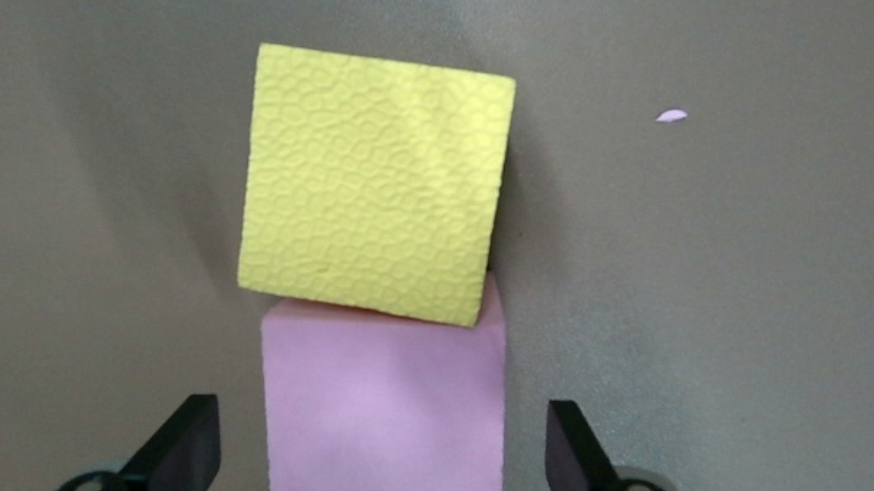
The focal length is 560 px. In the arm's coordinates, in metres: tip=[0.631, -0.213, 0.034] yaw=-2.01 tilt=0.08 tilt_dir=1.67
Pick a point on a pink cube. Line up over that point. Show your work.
Pink cube: at (386, 424)
Going straight down, the gripper lands at: (384, 427)
Error right in the picture ≈ 0.004 m
Error up in the picture ≈ 0.011 m
Picture right, in the arm's axes = (cos(yaw), sin(yaw)) = (cos(-2.01), sin(-2.01)) = (-0.425, -0.905)
Picture up, in the arm's axes = (-sin(yaw), cos(yaw)) = (0.905, -0.425)
Move = error right * picture right + error up * picture up = 0.004 * (-0.425, -0.905) + 0.011 * (0.905, -0.425) = (0.008, -0.008) m
New position = tip + move = (0.631, -0.213) + (0.008, -0.008) = (0.639, -0.221) m
Length of the move = sqrt(0.008^2 + (-0.008)^2) = 0.011 m
Lined up before moving (within 0.02 m)? 0.011 < 0.02, so yes
